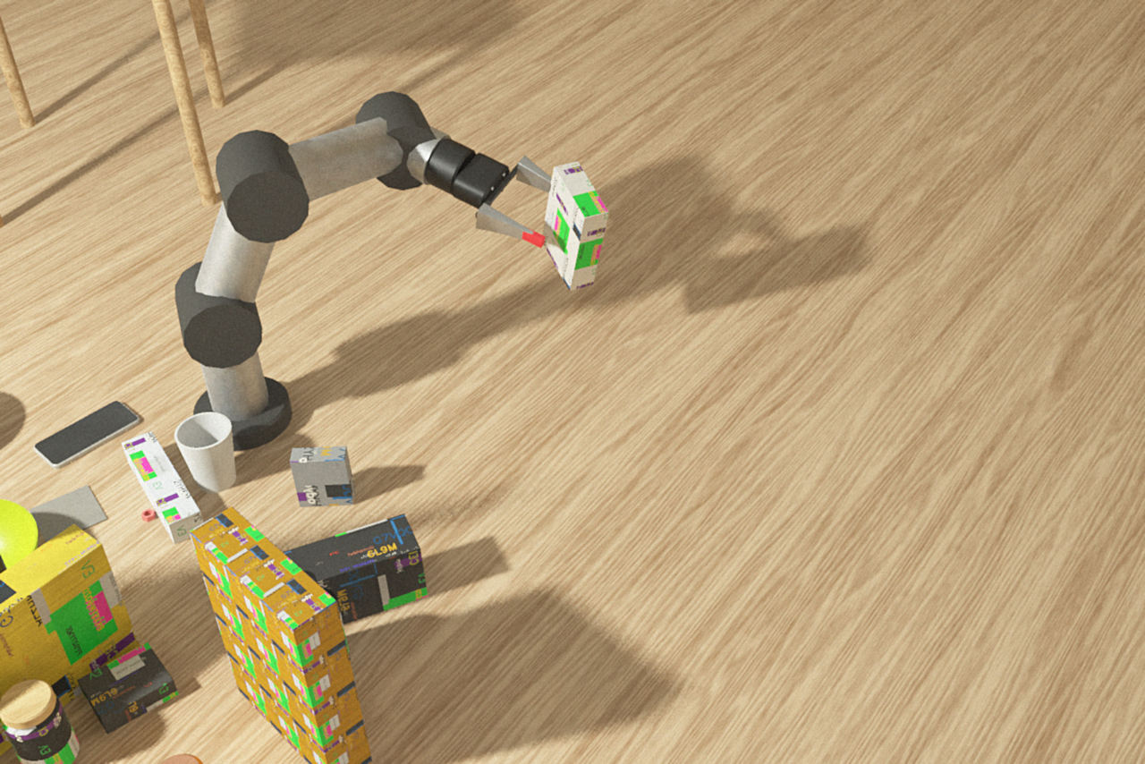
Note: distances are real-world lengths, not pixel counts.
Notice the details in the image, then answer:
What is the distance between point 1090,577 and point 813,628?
363 millimetres

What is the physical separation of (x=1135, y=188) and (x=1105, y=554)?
3.037ft

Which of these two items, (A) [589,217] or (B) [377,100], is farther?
(B) [377,100]

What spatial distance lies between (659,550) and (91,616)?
27.49 inches

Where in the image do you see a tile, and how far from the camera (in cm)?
(68, 513), 182.2 cm

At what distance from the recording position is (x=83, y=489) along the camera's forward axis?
1.856 meters

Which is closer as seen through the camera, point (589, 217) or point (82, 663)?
point (82, 663)

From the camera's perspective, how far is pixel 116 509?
1828 millimetres

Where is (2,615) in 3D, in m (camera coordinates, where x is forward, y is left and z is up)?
(1.447, 0.618, -0.254)

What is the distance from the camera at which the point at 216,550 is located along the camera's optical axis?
1385mm

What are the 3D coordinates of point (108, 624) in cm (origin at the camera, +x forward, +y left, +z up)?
(158.0, 54.9, -28.7)

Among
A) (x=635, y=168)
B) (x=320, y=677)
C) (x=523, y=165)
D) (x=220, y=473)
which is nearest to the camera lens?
(x=320, y=677)

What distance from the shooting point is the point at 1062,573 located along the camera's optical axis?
167.7 centimetres

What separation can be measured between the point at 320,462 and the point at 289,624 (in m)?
0.483

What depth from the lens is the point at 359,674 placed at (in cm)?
159.4

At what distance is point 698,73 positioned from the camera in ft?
9.060

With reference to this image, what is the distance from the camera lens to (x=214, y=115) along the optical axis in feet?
8.843

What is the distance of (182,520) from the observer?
5.765 feet

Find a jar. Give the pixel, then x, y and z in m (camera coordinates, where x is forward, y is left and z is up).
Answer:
[38,725], at (1.447, 0.579, -0.372)
